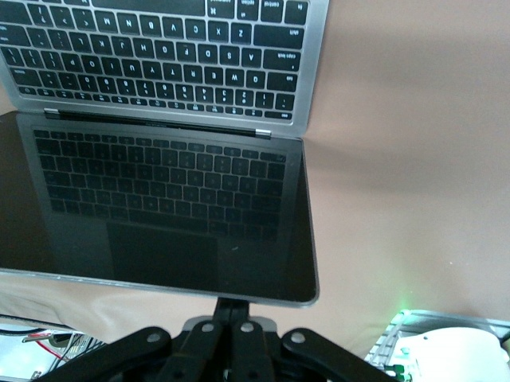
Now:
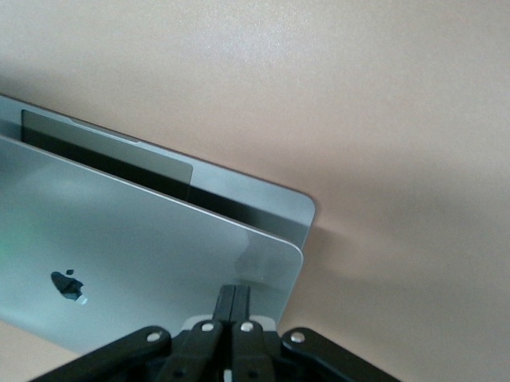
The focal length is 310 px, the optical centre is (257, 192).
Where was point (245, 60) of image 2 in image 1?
out of view
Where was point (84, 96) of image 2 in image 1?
out of view
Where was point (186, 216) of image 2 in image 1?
out of view
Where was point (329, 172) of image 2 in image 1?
out of view
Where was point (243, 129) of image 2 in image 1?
out of view
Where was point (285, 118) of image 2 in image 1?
out of view
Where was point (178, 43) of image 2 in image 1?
out of view
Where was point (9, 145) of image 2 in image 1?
out of view
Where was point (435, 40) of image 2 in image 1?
out of view
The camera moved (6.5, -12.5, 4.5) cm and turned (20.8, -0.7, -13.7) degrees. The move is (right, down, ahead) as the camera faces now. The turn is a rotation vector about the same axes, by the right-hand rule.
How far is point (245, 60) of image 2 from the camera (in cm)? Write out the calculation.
Same point in image 1: out of view, so can't triangulate
Estimated depth ~ 18.5 cm
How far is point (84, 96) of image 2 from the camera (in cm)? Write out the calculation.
Same point in image 1: out of view, so can't triangulate
Estimated depth ~ 21.3 cm
